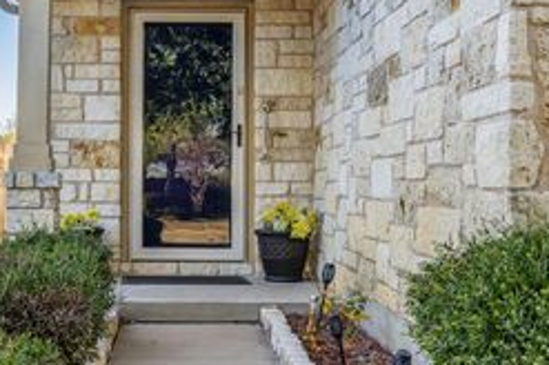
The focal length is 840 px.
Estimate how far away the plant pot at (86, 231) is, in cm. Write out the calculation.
Edges: (68, 230), (105, 229)
Real span ≈ 28.8 cm
Span in the image = √((105 − 68)² + (230 − 229)²) = 37 px
Distance = focal length × real span ÷ span in the image = 840 × 28.8 ÷ 37 = 653.8 cm
